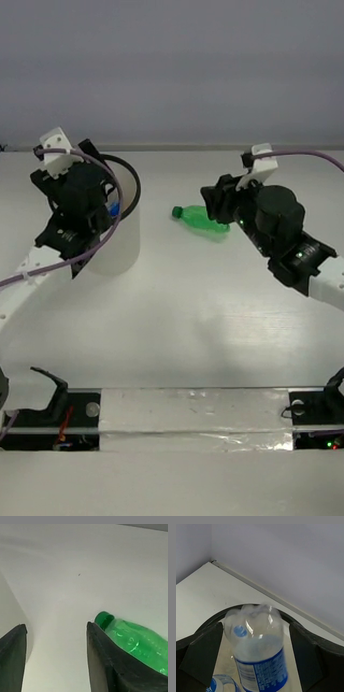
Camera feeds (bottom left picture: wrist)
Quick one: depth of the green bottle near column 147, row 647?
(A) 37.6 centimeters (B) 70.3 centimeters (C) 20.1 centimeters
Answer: A
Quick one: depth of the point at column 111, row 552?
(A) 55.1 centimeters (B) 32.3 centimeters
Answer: A
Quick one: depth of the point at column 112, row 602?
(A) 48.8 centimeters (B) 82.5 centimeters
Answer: A
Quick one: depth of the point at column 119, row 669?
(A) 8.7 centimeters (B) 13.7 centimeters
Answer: A
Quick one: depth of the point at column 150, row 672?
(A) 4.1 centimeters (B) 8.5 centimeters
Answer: B
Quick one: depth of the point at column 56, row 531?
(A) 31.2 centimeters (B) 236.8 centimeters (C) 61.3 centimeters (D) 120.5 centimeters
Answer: C
